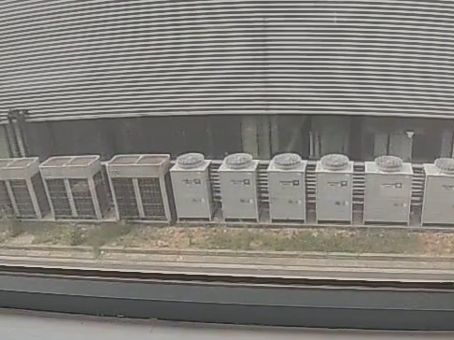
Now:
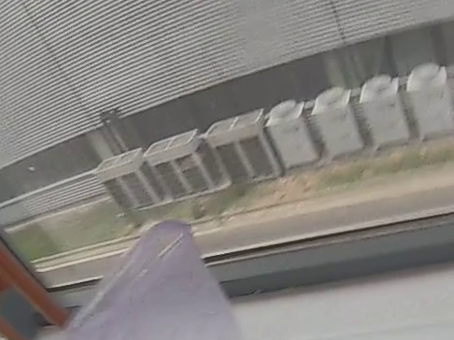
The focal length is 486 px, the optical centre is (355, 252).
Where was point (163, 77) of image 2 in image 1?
[88, 85]
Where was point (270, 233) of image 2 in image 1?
[147, 262]
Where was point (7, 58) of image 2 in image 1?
out of view
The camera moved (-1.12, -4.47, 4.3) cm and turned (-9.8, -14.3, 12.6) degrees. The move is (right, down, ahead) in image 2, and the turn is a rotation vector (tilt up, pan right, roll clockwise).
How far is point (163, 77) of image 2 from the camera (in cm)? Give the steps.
Match in image 1: (88, 85)
Lens distortion: too large to triangulate
Estimated depth ≈ 82.1 cm
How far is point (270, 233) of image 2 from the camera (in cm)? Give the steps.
Match in image 1: (147, 262)
Lens distortion: too large to triangulate
Estimated depth ≈ 103.5 cm
